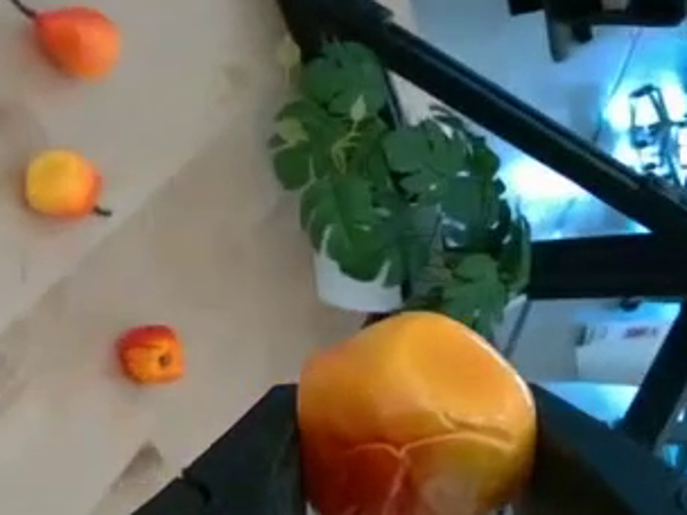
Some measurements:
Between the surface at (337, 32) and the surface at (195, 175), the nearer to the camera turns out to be the surface at (195, 175).
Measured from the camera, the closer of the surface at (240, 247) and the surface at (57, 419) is the surface at (57, 419).
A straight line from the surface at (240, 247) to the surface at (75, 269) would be 11.5 cm long.
